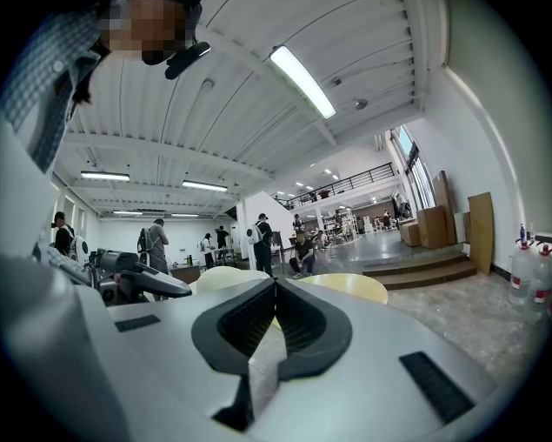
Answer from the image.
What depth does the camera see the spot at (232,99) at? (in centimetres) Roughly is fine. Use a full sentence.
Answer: From where the picture was taken, the spot at (232,99) is about 129 cm away.
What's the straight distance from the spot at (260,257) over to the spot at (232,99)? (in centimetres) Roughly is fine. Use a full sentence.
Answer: Going straight from the spot at (260,257) to the spot at (232,99) covers 291 cm.
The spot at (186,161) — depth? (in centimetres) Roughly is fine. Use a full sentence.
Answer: The spot at (186,161) sits 231 cm from the camera.
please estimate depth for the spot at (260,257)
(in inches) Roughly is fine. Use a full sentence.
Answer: The estimated depth of the spot at (260,257) from the camera is 115 in.
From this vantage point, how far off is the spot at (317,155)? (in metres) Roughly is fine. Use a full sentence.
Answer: The spot at (317,155) appears at a camera distance of 2.64 m.
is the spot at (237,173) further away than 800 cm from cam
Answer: No
